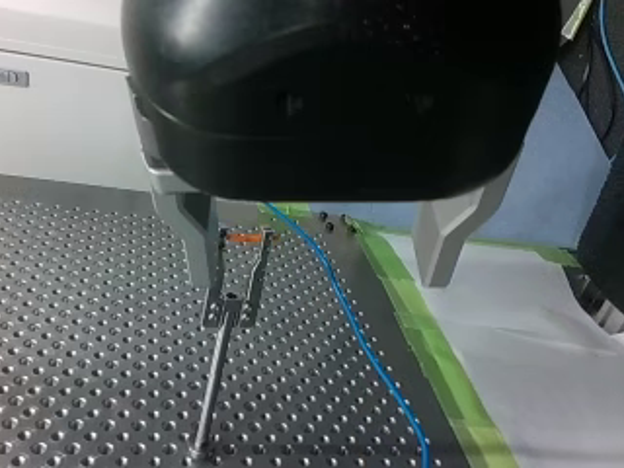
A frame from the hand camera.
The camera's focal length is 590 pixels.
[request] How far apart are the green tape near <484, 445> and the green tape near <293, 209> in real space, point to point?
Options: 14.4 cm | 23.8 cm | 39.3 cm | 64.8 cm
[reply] 39.3 cm
